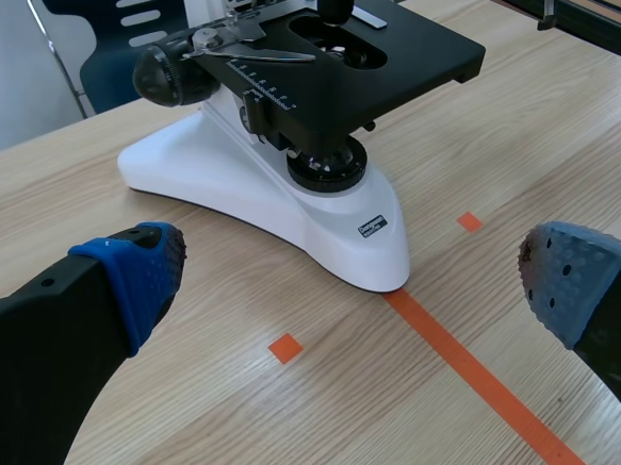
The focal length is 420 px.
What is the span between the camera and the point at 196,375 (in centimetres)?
31.0

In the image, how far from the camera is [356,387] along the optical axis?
0.993 ft

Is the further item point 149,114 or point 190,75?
point 149,114

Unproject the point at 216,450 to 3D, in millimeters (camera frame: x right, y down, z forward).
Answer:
(-63, 147, 276)

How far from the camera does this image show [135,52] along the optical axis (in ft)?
3.874

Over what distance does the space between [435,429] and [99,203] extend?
0.368 metres

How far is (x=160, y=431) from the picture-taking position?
28.5cm

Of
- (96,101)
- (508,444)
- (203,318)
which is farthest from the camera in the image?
(96,101)

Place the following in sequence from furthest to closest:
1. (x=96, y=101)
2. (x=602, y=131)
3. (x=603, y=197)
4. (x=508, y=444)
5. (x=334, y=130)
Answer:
(x=96, y=101) → (x=602, y=131) → (x=603, y=197) → (x=508, y=444) → (x=334, y=130)

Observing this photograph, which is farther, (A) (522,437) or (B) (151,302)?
(A) (522,437)

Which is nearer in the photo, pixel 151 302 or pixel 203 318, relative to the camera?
pixel 151 302

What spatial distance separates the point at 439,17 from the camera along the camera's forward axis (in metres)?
0.684

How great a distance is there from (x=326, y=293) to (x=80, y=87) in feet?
3.622

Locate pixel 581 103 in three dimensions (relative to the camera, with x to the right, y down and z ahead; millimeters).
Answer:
(348, -166, 533)

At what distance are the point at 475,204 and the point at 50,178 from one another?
0.443 meters

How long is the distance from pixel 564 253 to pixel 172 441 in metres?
0.277

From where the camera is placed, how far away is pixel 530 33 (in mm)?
653

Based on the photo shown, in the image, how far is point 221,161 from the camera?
0.367 meters

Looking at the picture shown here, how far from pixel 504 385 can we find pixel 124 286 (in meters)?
0.299

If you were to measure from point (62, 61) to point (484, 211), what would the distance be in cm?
101.8

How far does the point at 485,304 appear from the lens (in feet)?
1.135

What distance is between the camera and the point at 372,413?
291mm

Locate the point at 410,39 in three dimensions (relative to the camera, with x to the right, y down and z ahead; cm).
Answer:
(6.3, -12.1, 26.3)
